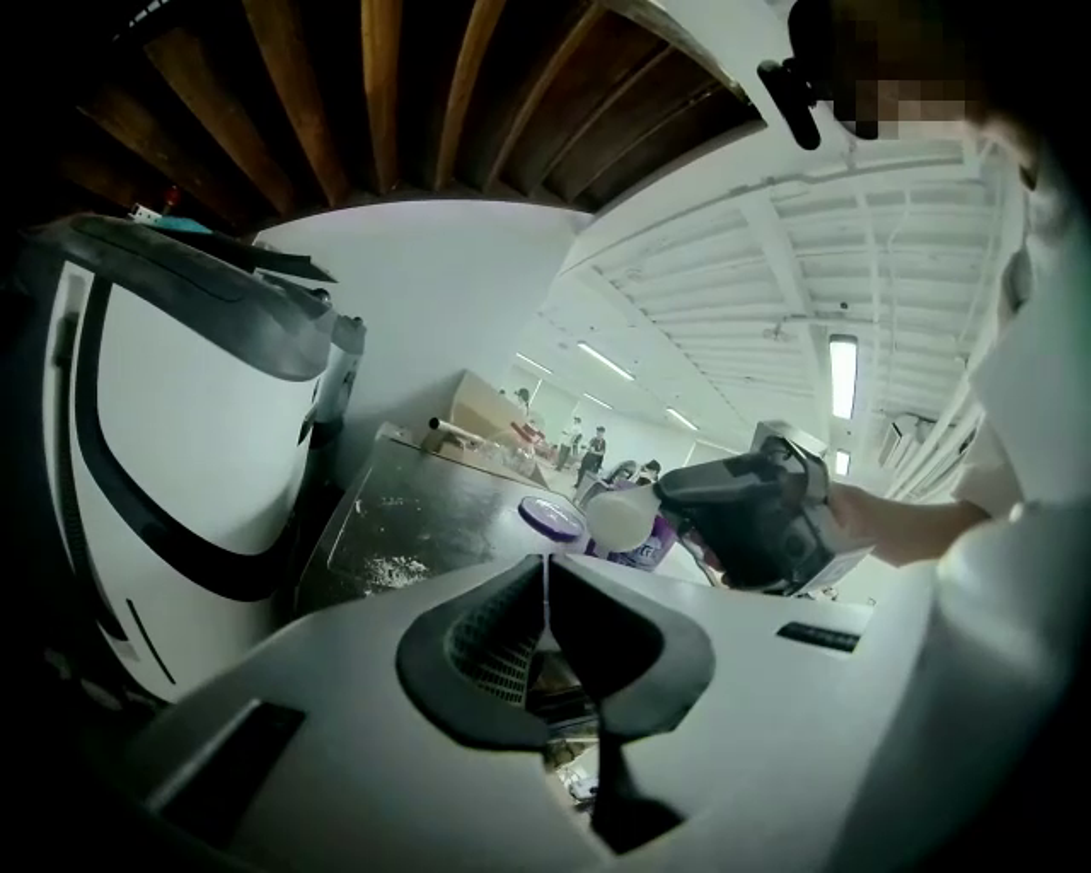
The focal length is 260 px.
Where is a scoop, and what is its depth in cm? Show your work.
Pixel: (623, 512)
Endpoints: (619, 491), (627, 552)
Size in pixels = √((627 - 619)² + (552 - 491)²) = 62 px
Physical size ≈ 4.3 cm
Depth = focal length · physical size / size in pixels = 260 · 4.3 / 62 = 18.0 cm
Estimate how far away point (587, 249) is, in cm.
174.8
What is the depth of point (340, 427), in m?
1.051
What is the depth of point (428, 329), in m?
1.341
